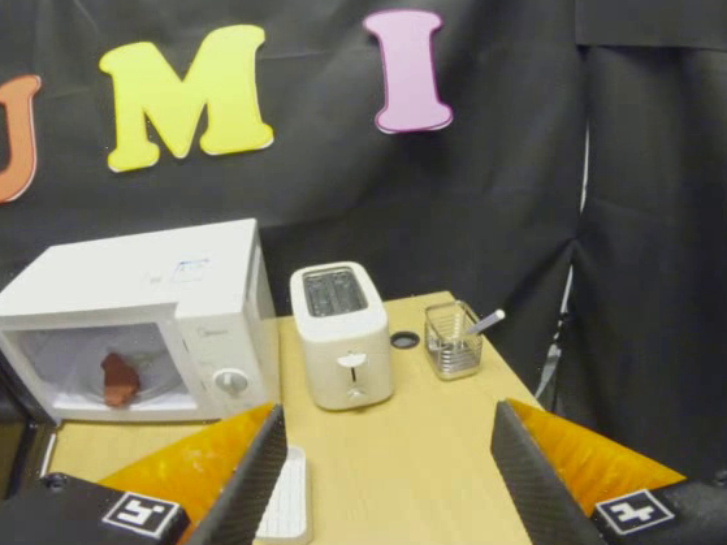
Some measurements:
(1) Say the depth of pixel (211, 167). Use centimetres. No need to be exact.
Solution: 82 centimetres
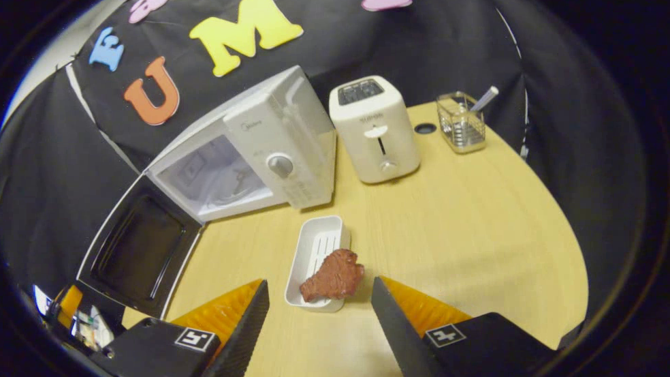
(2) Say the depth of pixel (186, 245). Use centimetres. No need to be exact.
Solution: 44 centimetres
